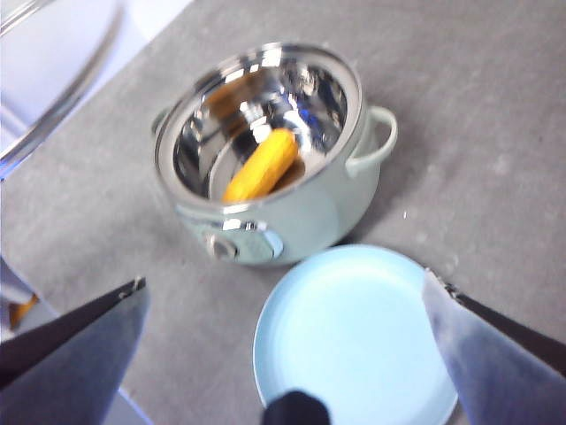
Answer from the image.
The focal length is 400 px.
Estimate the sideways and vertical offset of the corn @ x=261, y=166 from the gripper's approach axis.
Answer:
3.2 centimetres left, then 4.4 centimetres down
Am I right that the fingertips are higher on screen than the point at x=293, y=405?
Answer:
yes
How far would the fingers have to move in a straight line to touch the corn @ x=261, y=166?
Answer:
33.1 centimetres
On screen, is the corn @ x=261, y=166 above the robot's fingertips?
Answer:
yes
